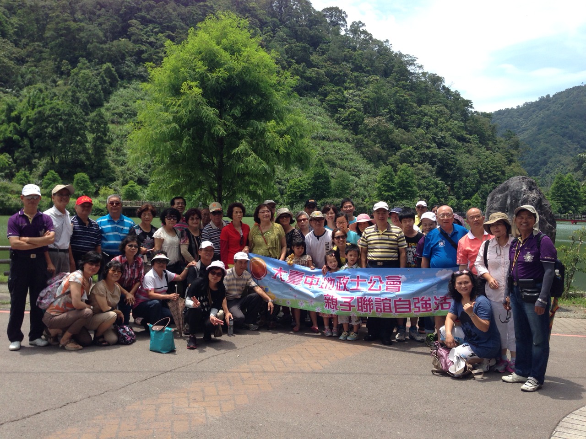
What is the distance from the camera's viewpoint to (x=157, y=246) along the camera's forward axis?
7.51 m

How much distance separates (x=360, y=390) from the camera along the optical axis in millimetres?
4961

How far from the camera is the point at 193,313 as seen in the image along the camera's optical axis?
6465 millimetres

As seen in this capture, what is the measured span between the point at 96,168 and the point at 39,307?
186ft

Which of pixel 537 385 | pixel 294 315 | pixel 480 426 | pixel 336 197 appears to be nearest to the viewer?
pixel 480 426

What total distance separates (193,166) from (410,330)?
6357mm

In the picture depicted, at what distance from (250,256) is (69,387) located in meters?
3.56

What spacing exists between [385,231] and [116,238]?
4148 mm

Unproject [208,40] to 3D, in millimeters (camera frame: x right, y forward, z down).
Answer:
(-1900, 10703, -4010)

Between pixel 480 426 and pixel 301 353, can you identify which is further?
pixel 301 353

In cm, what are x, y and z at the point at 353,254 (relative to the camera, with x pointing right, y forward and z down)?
(91, 720, 52)

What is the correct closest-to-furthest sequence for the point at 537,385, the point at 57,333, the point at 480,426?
the point at 480,426
the point at 537,385
the point at 57,333

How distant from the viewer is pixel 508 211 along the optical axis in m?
9.91

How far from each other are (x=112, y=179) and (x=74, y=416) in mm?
57916

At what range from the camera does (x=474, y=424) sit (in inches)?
165

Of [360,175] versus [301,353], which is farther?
[360,175]

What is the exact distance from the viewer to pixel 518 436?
3971 mm

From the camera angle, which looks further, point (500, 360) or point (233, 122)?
point (233, 122)

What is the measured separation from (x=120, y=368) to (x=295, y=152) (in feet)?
24.2

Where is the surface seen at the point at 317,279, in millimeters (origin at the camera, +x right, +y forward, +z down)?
(379, 7406, 925)

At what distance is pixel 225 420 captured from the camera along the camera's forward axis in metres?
4.15

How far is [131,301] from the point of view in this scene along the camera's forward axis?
684 cm

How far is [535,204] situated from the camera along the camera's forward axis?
9.66m
